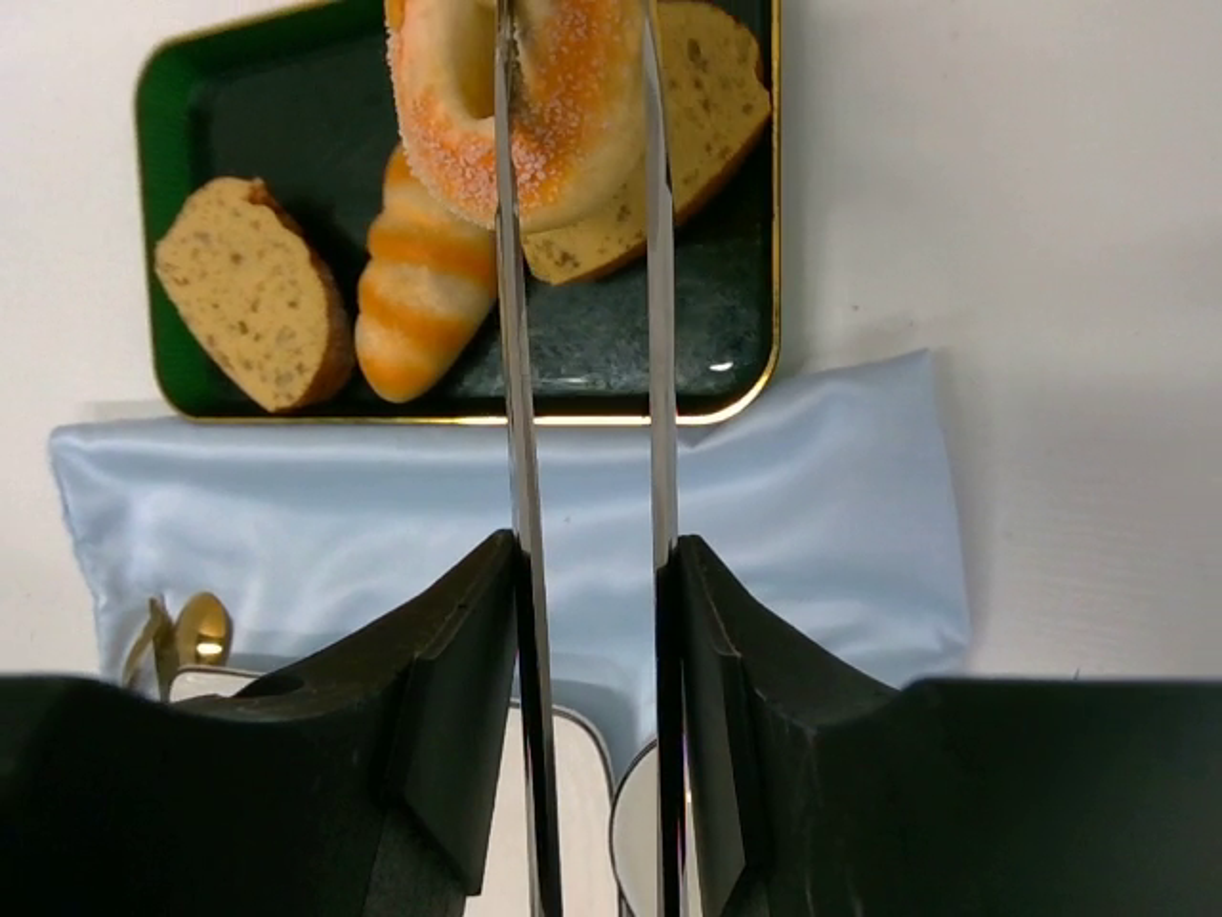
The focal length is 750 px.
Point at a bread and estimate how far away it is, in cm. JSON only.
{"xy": [235, 266], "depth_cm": 34.0}
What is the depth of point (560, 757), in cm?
30.4
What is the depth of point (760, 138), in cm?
25.9
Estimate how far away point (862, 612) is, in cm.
26.7
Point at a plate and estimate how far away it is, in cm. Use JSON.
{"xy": [277, 96], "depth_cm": 35.2}
